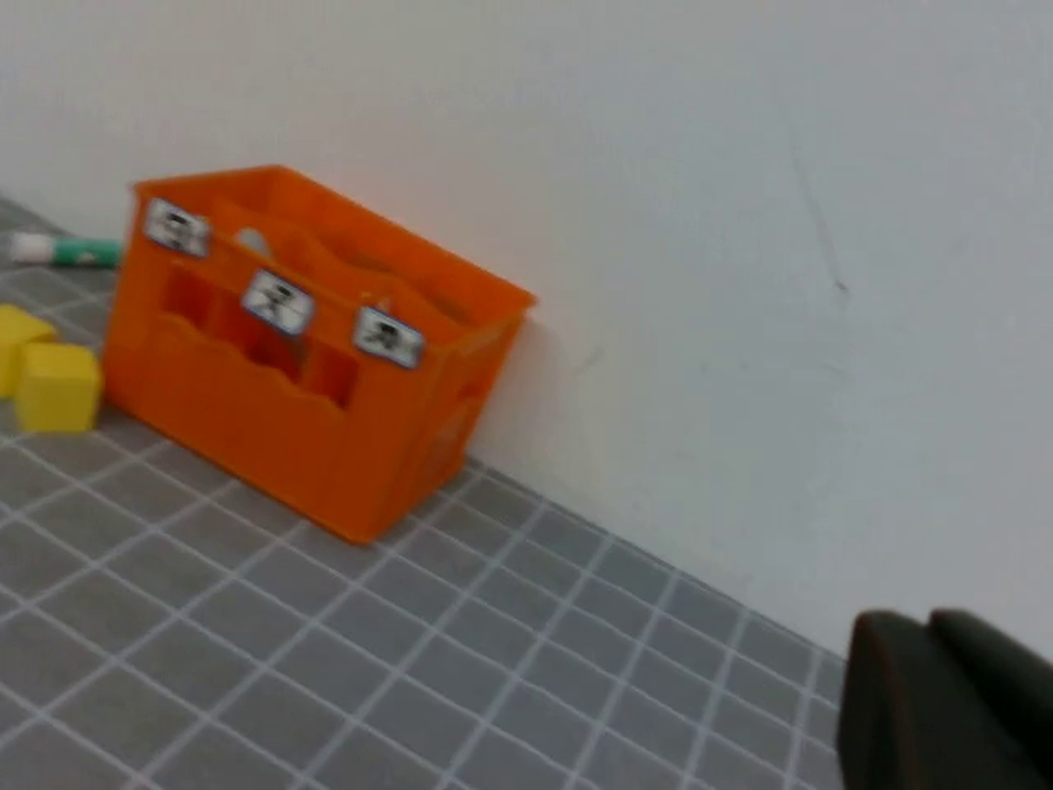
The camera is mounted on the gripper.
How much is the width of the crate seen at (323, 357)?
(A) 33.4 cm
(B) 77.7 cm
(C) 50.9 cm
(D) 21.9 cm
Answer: (D) 21.9 cm
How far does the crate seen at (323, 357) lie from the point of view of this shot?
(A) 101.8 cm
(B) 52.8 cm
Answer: (B) 52.8 cm
